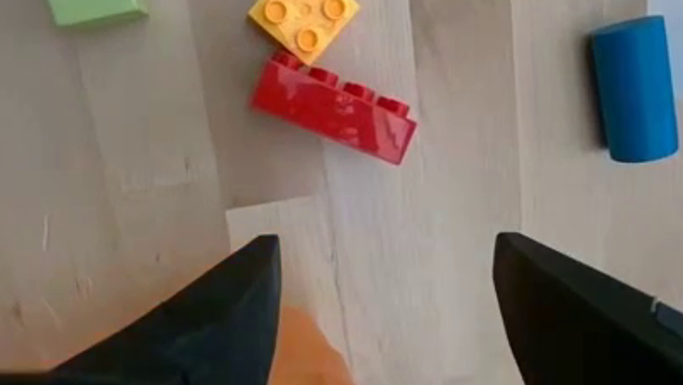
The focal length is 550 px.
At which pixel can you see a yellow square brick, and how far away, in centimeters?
(307,4), 21.2 centimeters

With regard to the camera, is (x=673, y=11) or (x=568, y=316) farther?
(x=673, y=11)

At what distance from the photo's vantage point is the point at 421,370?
285 millimetres

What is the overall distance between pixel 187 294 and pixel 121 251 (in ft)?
0.589

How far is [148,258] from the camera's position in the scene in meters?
0.244

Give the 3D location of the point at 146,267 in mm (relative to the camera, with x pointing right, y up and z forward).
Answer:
(-86, -33, 245)

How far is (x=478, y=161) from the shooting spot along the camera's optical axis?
262mm

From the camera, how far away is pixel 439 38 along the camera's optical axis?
9.63 inches

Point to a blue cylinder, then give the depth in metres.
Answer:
(636, 87), 0.241 metres

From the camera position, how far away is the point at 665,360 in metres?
0.064

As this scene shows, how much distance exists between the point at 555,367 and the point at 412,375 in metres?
0.206

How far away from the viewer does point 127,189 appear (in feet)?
0.772

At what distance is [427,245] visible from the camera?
26.8 cm

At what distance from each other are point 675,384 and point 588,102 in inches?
9.01

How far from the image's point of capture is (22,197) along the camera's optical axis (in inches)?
8.98

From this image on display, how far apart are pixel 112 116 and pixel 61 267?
70 millimetres

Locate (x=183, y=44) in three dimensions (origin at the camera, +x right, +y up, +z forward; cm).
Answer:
(-6.5, 6.1, 22.5)

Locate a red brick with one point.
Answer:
(336,111)
